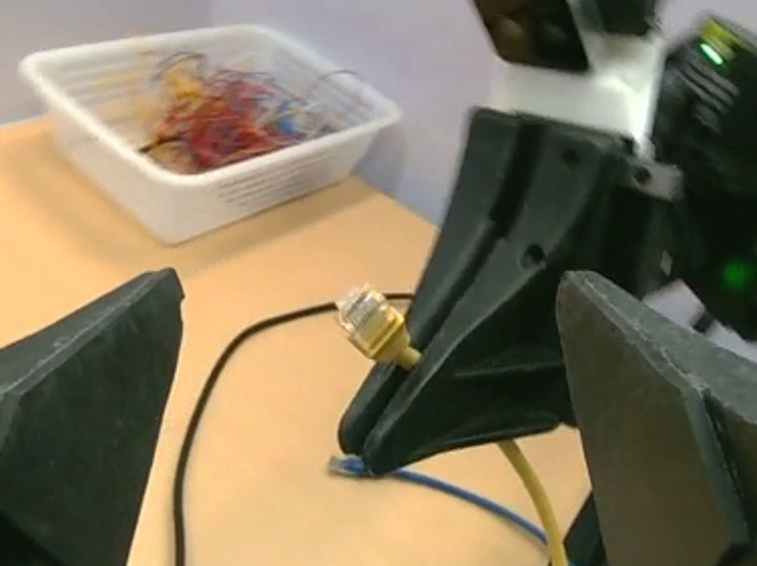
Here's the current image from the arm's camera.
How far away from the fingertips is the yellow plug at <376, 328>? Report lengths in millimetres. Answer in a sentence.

The yellow plug at <376, 328> is located 47 mm from the end effector's fingertips.

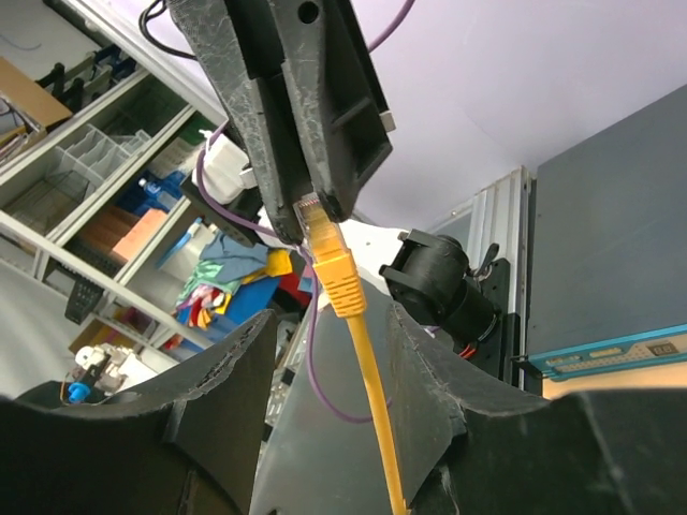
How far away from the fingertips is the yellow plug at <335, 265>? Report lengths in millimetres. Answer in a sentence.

The yellow plug at <335, 265> is located 20 mm from the end effector's fingertips.

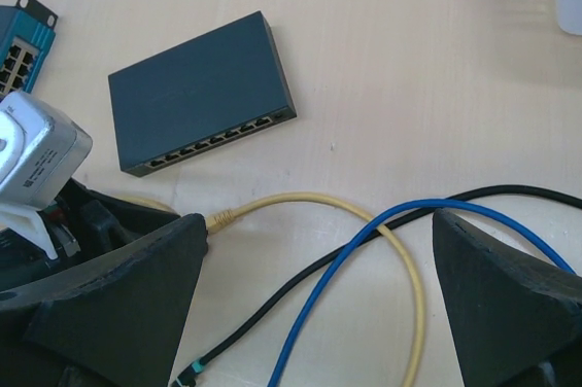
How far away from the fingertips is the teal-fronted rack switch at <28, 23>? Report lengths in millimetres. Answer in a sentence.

The teal-fronted rack switch at <28, 23> is located 435 mm from the end effector's fingertips.

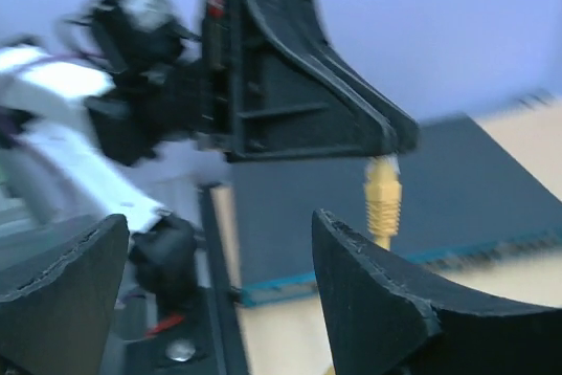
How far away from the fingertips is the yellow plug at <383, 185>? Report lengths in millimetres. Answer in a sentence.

The yellow plug at <383, 185> is located 73 mm from the end effector's fingertips.

